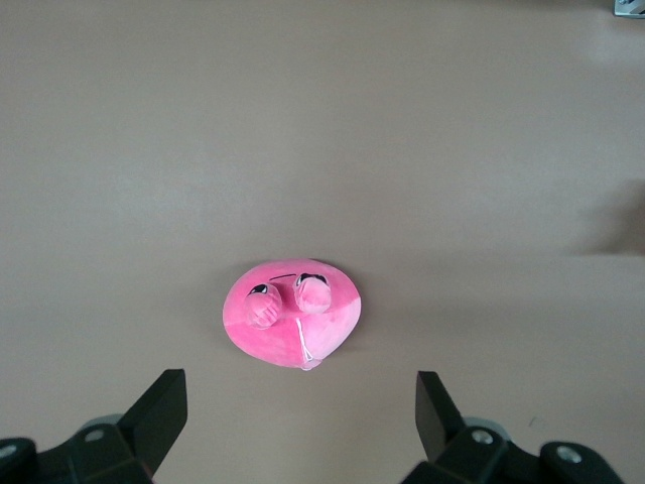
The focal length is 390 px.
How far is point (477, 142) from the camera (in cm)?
61.0
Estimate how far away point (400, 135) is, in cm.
60.9
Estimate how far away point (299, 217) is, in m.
0.615
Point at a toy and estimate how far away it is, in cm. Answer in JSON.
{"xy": [292, 310], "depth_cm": 47.5}
